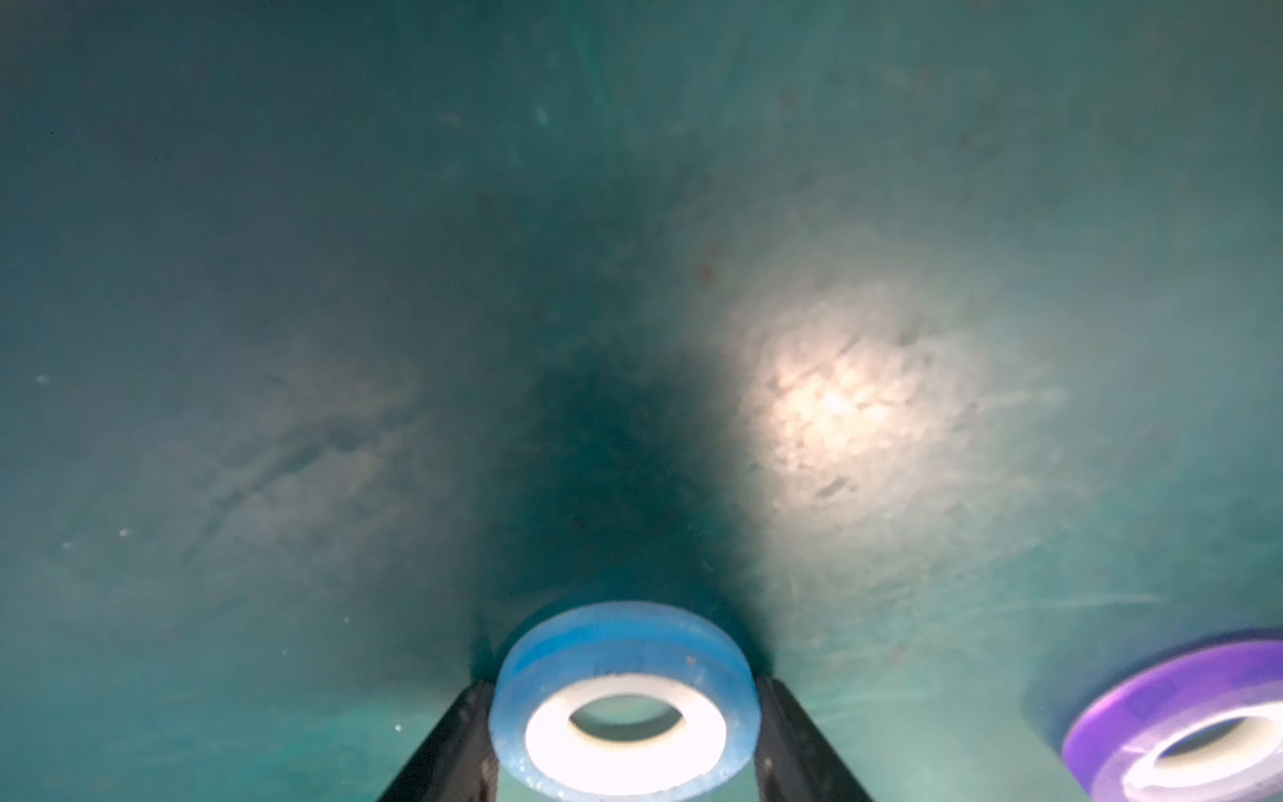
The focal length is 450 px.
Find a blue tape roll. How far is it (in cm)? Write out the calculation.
Location: (608, 641)
Edges: (493, 702), (758, 702)
Size in pixels = 758 - 493 = 265 px
Actual size ≈ 5.0 cm
Distance = focal length × actual size / size in pixels = 450 × 5.0 / 265 = 8.5 cm
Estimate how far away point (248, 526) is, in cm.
7.2
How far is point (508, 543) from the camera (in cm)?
7.6
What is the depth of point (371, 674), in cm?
9.0
